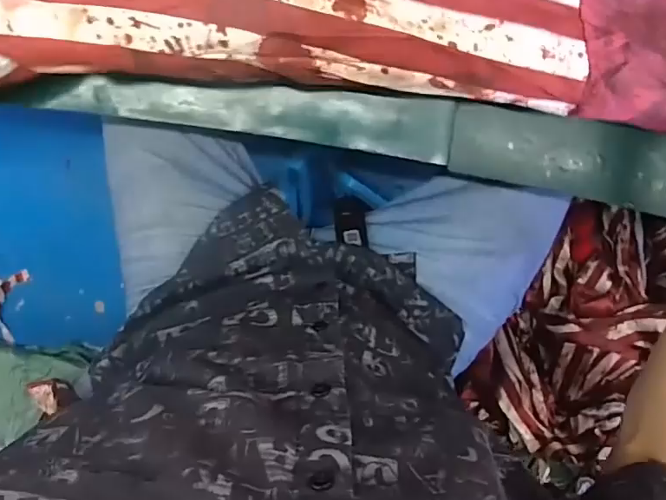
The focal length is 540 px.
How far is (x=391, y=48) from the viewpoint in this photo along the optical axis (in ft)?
0.988

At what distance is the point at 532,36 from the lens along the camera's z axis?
0.981 ft

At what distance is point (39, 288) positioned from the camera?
113.0 cm

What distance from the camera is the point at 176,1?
0.897 feet

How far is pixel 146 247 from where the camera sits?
0.531 meters

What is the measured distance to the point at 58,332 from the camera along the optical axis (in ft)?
3.795

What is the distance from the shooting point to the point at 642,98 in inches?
12.73

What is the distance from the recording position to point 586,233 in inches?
40.81
